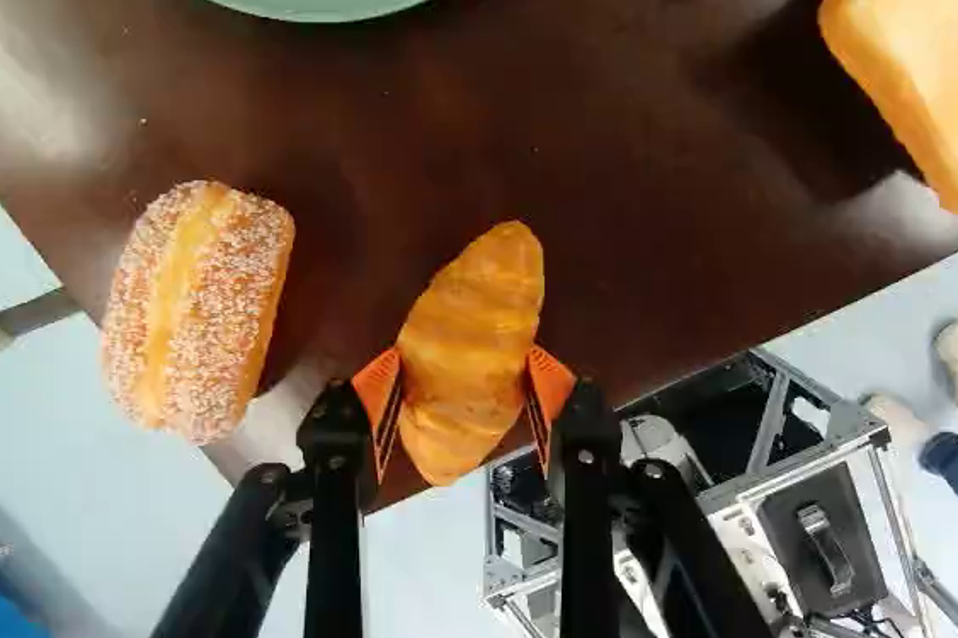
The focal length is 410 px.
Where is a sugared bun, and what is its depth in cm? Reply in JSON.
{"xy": [198, 283], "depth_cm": 16.5}
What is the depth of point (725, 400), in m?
0.698
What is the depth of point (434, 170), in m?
0.199
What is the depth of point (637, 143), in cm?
19.2
